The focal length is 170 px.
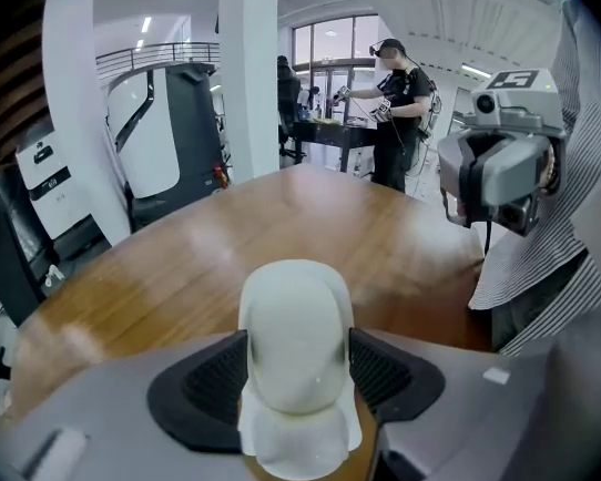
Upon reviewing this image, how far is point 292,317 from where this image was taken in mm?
91

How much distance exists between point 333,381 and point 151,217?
1360mm

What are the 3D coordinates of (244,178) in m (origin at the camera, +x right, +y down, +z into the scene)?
(-0.358, -0.400, 1.019)

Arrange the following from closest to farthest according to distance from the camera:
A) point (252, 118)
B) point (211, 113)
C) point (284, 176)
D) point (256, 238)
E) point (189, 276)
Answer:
point (189, 276)
point (256, 238)
point (284, 176)
point (252, 118)
point (211, 113)

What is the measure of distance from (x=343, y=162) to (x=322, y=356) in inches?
49.86

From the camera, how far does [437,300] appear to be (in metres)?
0.18

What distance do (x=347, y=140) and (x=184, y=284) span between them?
1194 mm

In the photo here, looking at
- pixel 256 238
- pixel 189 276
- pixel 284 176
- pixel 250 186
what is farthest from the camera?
pixel 284 176

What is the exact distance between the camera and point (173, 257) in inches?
9.02

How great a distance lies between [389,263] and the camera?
0.779 ft

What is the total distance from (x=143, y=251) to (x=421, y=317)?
1.472 feet

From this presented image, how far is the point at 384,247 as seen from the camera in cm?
26.4

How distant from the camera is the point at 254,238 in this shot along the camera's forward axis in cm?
26.9

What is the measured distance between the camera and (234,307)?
175 millimetres

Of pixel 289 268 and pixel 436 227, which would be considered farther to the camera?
pixel 436 227

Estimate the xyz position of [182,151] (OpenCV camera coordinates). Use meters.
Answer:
(-0.749, -0.584, 0.873)

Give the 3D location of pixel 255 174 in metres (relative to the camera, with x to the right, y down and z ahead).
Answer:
(-0.264, -0.394, 0.942)

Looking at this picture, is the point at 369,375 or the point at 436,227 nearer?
the point at 369,375

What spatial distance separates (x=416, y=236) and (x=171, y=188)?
1296 mm

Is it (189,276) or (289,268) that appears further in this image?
(189,276)

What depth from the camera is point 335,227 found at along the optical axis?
300mm

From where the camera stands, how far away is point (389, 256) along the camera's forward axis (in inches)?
9.77

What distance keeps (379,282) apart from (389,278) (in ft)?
0.06
